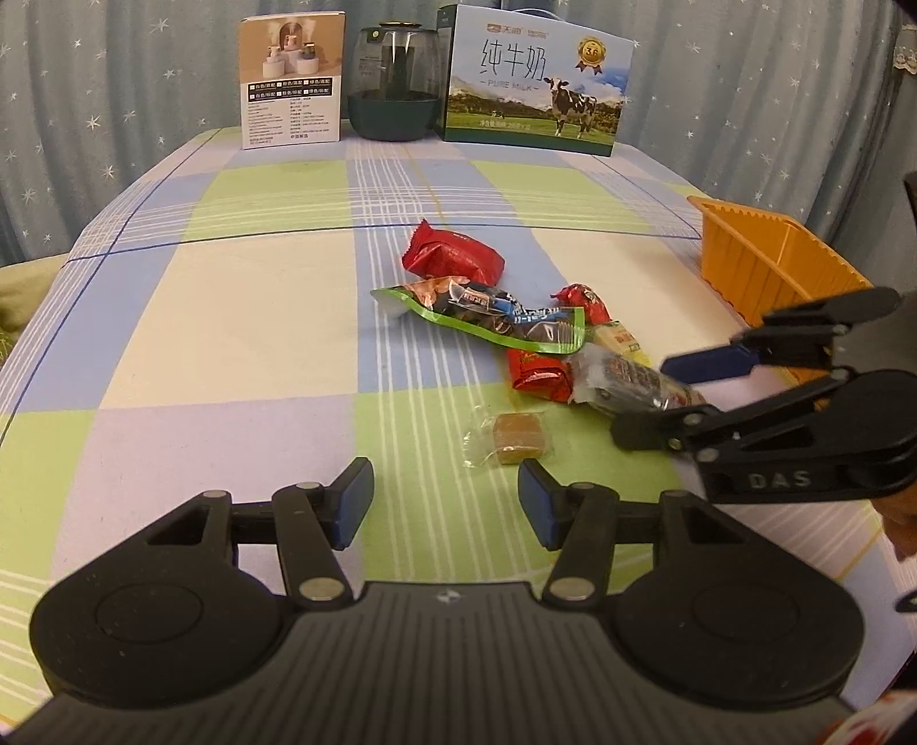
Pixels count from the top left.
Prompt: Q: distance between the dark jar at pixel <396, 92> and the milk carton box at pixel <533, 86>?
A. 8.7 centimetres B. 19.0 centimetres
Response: B.

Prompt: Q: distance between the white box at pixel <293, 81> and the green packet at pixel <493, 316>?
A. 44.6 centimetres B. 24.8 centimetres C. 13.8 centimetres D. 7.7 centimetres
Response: A.

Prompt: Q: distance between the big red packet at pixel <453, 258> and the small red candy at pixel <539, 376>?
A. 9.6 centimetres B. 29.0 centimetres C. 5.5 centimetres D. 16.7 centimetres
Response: A.

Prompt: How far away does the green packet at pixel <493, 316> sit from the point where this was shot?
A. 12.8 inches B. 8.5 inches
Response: B.

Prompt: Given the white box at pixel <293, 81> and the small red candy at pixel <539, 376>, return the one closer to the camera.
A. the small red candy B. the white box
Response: A.

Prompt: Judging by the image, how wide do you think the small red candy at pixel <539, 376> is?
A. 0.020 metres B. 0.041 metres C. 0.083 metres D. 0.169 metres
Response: A.

